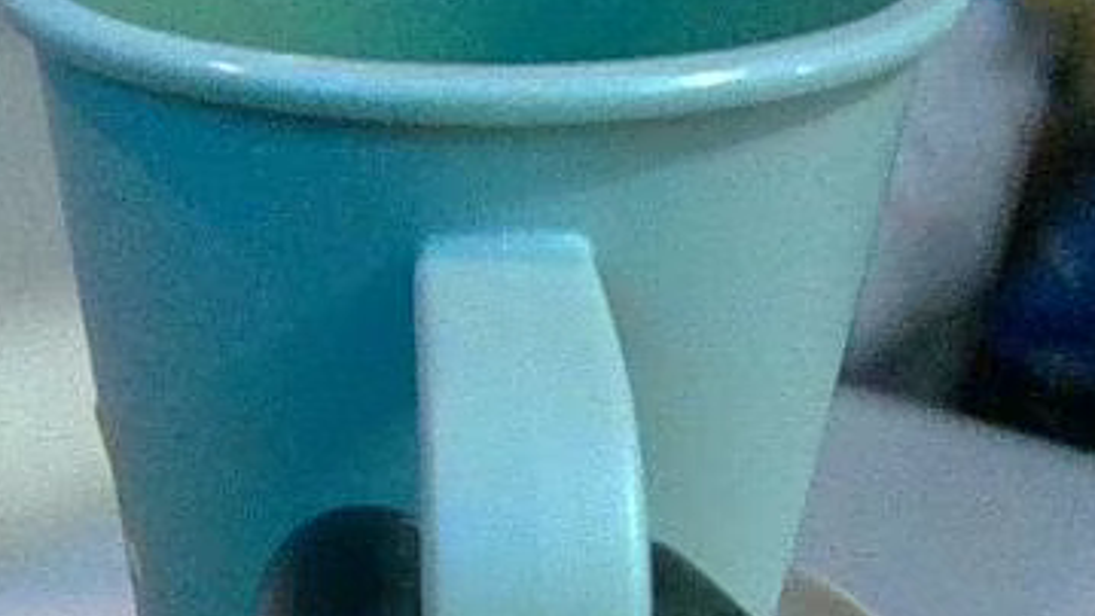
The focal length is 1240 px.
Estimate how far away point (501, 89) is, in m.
0.08
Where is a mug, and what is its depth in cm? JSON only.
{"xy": [474, 172], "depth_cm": 8.7}
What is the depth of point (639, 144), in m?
0.09
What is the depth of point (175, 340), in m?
0.11
